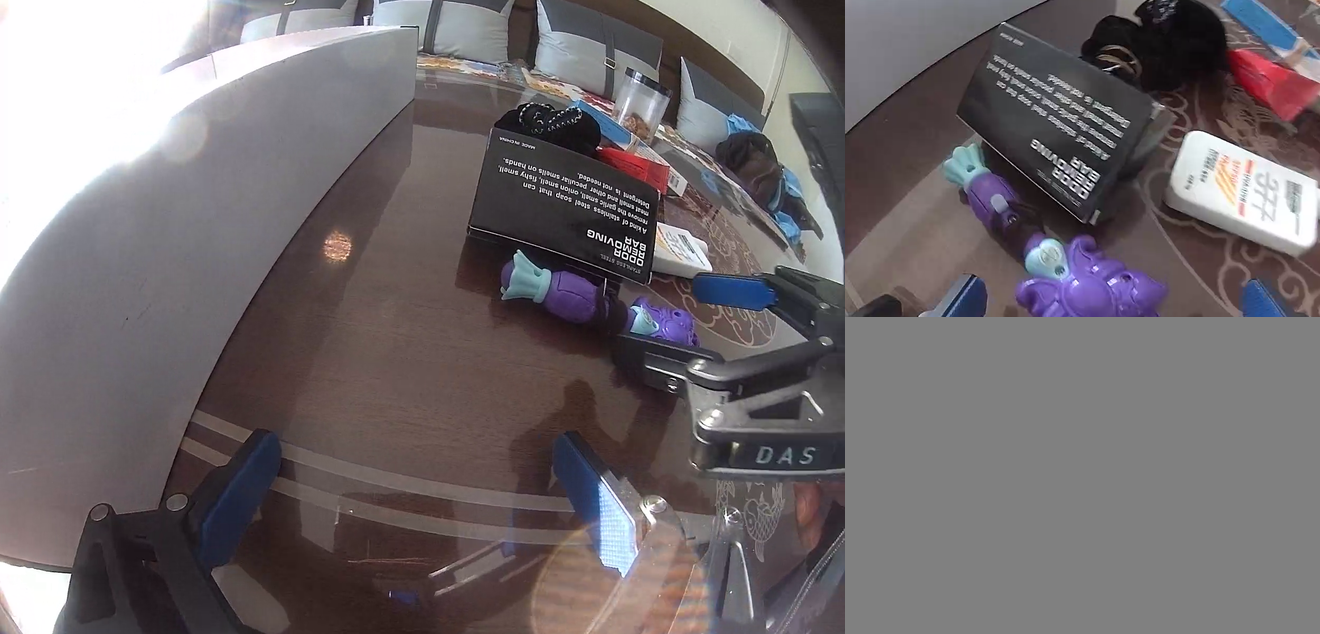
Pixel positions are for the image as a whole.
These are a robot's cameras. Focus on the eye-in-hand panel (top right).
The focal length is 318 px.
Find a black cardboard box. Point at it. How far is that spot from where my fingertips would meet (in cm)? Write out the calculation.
Where the fingertips would meet: pixel (1114, 274), depth ≈ 12.9 cm
Black cardboard box: pixel (1056, 122), depth ≈ 13.4 cm
Forward = object depth - fingertip depth = 13.4 - 12.9 = 0.5 cm
Right of the fingertips ≈ -2.6 cm
Down from the fingertips ≈ -6.4 cm
Distance = √(forward² + right² + down²) = √(0.5² + (-2.6)² + (-6.4)²) = 6.9 cm
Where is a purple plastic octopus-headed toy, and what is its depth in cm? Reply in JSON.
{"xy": [1092, 313], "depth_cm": 11.3}
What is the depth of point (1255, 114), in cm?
21.0
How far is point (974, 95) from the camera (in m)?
0.153
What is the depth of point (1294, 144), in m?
0.198
